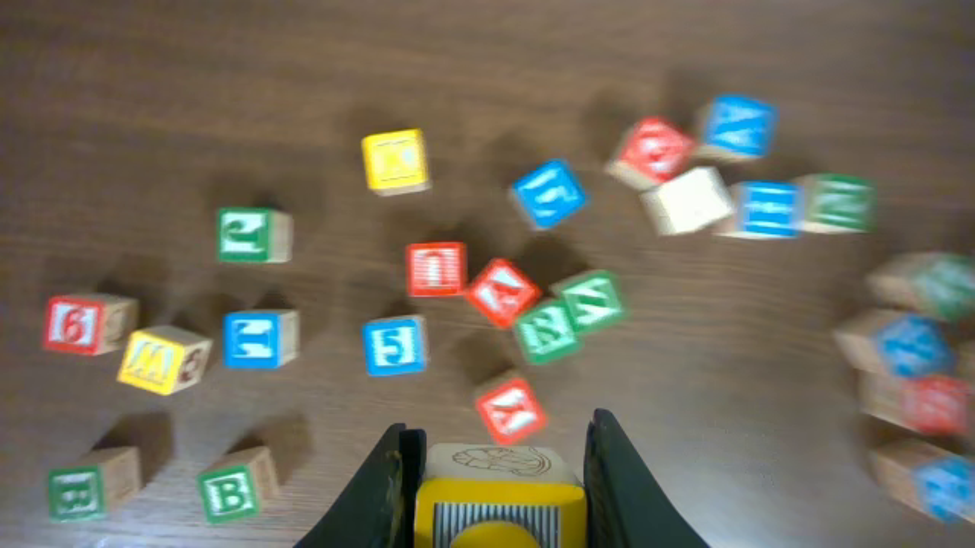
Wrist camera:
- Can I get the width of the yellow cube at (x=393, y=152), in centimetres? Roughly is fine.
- My estimate is 3 centimetres.
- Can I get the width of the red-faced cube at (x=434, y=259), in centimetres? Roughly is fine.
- My estimate is 3 centimetres.
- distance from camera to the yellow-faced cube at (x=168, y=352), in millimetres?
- About 275 millimetres.
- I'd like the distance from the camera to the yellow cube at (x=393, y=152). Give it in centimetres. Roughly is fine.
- It's about 28 centimetres away.
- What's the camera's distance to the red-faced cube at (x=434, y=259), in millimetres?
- 278 millimetres from the camera.
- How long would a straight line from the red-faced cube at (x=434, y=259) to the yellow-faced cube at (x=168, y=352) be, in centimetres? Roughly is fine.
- My estimate is 16 centimetres.
